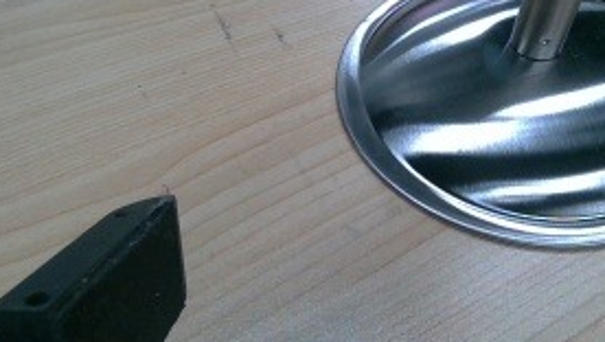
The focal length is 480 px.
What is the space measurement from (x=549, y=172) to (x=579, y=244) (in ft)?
0.09

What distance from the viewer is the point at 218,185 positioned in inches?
6.89

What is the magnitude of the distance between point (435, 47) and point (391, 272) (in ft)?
0.33

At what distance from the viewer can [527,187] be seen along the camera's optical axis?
0.15 meters

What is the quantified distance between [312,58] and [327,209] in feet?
0.25

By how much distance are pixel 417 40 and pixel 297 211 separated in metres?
0.09

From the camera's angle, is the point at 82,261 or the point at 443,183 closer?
the point at 82,261

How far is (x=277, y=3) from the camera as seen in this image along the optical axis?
0.23m

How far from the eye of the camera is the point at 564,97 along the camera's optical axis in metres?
0.17

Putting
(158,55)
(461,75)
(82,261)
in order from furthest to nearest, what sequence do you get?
(158,55) → (461,75) → (82,261)

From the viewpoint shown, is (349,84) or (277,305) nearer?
(277,305)

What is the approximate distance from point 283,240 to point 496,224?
70 millimetres

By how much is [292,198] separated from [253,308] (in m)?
0.04

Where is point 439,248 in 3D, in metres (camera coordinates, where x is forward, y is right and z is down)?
(0.151, 0.045, 0.025)

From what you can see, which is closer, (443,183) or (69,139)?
(443,183)

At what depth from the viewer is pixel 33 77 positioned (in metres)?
0.22

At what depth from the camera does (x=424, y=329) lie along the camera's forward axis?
0.448ft

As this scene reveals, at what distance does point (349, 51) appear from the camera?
20.2 cm

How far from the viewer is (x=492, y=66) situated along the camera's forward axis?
7.04 inches

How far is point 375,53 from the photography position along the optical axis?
19.9 centimetres

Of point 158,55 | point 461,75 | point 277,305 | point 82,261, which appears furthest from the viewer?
point 158,55

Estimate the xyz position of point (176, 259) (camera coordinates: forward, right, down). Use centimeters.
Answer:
(9.4, -2.4, 1.7)

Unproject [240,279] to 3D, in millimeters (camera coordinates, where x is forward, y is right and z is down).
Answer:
(153, -20, 35)
